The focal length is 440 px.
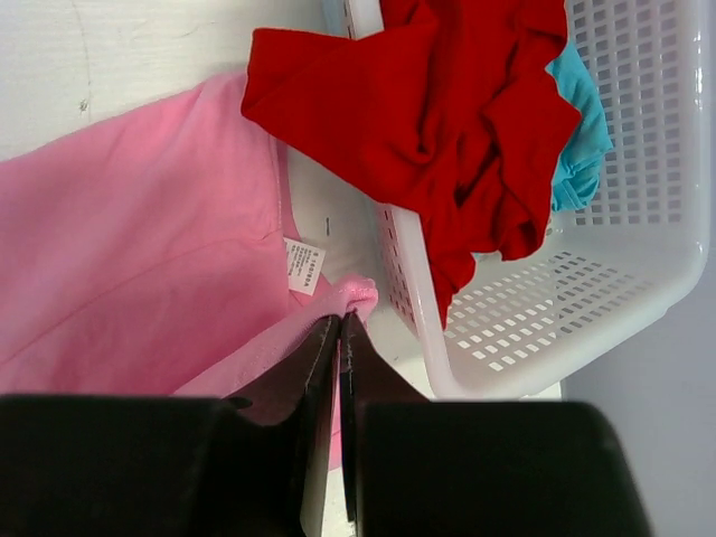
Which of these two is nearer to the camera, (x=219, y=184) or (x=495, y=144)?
(x=219, y=184)

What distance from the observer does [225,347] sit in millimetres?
267

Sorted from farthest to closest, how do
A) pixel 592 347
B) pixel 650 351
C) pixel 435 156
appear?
pixel 650 351, pixel 592 347, pixel 435 156

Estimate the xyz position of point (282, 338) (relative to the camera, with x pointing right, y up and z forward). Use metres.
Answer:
(-0.027, -0.022, 0.154)

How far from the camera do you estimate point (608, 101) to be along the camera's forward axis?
34.2cm

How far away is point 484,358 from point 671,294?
16.0 cm

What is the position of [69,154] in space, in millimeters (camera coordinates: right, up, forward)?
(-147, 61, 220)

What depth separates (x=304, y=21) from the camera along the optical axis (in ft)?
0.88

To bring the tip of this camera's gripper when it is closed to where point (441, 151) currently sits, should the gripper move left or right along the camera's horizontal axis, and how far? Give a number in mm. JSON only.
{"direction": "right", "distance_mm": 41}

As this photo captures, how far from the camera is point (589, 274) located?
13.50 inches

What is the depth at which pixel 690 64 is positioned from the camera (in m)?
0.29

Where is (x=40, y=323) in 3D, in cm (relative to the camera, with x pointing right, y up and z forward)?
(-16.5, -2.5, 22.5)

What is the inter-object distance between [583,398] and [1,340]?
1.647 feet

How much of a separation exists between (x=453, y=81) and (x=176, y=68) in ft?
0.51

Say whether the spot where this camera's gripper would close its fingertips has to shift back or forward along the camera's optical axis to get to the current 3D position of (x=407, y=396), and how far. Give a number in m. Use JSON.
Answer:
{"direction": "back", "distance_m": 0.068}

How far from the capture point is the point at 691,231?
324 millimetres

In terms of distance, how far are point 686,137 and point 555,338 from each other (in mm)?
179

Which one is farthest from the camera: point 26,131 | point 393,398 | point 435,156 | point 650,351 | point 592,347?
point 650,351

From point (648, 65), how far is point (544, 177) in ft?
0.35

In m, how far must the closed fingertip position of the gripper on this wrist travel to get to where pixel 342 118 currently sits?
0.09

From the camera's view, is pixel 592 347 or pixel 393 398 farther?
pixel 592 347

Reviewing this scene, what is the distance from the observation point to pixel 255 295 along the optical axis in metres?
0.27

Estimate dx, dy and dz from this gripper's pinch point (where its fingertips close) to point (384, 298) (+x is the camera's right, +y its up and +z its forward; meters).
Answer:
(0.025, 0.000, 0.172)

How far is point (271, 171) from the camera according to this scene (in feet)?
0.85

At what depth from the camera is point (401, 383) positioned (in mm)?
89

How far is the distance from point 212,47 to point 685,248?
0.36 metres

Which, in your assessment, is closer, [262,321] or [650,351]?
[262,321]
